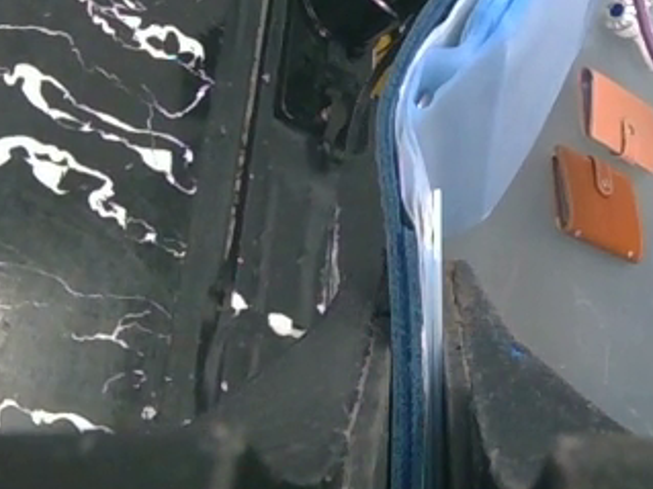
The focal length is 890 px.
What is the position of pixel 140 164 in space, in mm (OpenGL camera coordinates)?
(-98, 44, -488)

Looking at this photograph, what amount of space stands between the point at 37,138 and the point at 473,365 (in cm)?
40.1

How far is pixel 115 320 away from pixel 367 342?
368mm

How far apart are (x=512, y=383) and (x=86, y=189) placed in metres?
0.40

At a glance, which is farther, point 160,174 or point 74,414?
point 160,174

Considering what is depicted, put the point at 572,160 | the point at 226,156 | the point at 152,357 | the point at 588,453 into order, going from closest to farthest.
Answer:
the point at 588,453
the point at 152,357
the point at 226,156
the point at 572,160

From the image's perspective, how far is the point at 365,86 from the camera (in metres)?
0.60

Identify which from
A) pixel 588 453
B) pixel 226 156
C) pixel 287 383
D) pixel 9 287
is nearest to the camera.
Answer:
pixel 588 453

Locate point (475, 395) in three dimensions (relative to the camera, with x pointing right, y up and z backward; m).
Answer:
(0.014, -0.014, -0.085)

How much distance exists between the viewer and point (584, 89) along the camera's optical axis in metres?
0.79

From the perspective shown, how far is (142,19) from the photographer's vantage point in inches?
20.41

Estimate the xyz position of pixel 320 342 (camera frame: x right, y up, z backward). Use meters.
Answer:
(0.000, -0.011, -0.103)

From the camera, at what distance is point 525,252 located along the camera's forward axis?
0.67m

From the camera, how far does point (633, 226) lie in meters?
0.76

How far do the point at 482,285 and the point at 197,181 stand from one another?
22.9 cm

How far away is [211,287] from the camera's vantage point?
49.3cm

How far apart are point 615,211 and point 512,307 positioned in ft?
0.56

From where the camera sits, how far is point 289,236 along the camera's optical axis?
0.54 m

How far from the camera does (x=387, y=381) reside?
9.6cm

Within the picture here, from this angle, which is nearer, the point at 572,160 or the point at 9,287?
the point at 9,287

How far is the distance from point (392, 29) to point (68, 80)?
215 mm

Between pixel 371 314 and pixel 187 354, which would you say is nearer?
pixel 371 314

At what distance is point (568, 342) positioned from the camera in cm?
67.0
